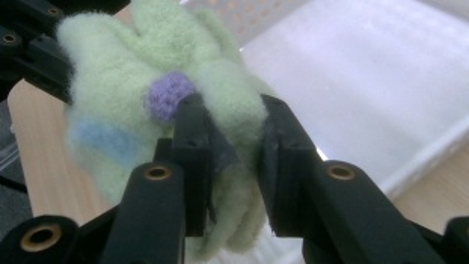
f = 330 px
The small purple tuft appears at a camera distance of 90 millimeters.
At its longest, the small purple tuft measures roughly 14 millimeters.
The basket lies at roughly 306 millimeters from the camera.
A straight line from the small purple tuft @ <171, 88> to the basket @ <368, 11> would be 284 millimeters long.
